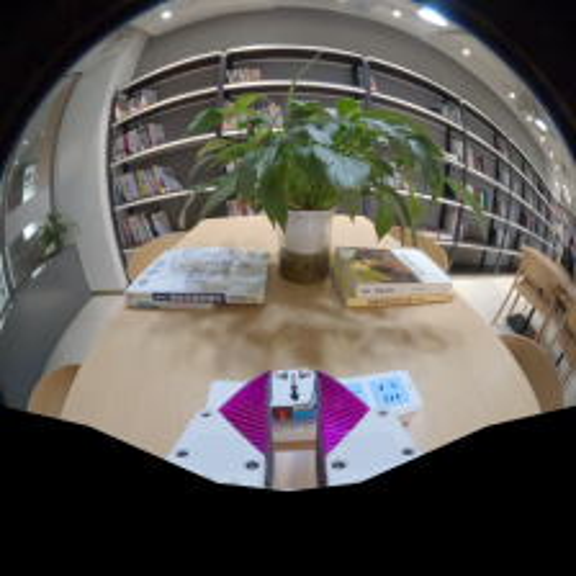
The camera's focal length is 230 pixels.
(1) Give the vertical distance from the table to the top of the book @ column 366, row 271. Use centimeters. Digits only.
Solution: 4.3
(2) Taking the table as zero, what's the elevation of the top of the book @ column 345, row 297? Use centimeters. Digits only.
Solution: 1.6
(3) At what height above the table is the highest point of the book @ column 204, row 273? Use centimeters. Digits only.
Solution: 3.5
